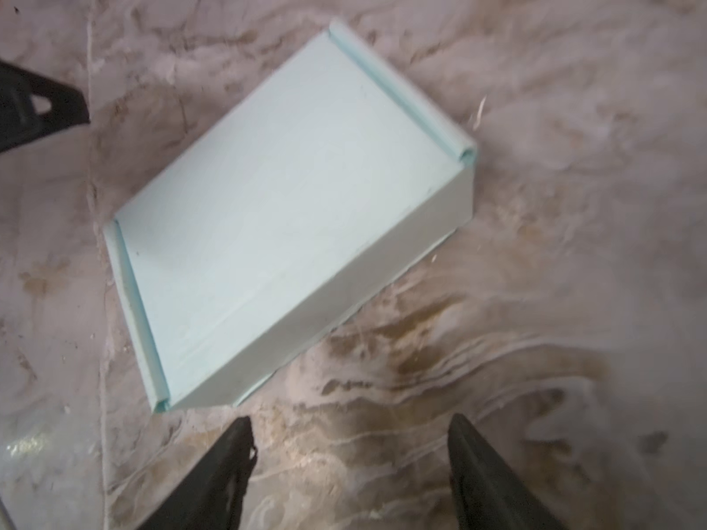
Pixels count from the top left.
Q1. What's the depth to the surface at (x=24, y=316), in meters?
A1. 0.219 meters, roughly.

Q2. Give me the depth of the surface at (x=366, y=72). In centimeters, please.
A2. Roughly 13.4 centimeters.

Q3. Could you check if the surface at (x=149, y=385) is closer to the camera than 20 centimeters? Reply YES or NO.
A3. YES

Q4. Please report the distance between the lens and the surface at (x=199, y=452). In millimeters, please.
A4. About 151 millimeters from the camera.

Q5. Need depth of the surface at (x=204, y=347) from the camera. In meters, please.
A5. About 0.118 meters from the camera.

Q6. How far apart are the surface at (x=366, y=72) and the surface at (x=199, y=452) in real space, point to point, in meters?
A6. They're about 0.190 meters apart.

